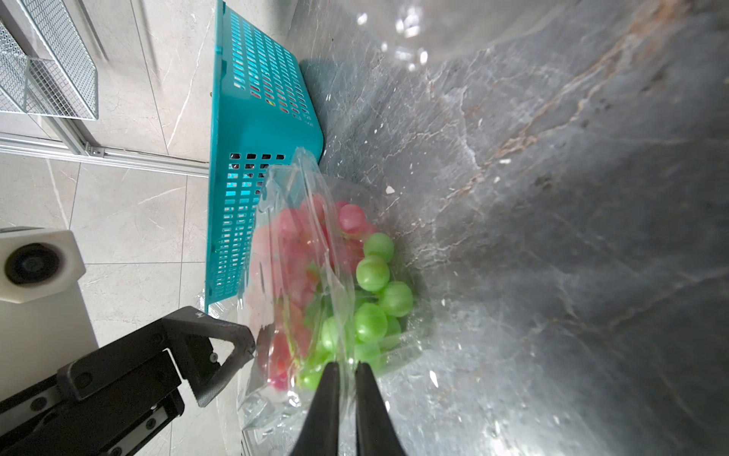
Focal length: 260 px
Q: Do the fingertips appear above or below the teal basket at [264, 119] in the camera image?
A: below
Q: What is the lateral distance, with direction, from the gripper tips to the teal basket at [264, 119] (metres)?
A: 0.075 m left
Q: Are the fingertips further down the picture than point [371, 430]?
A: no
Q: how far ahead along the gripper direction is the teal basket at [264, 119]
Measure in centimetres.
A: about 16.9 cm
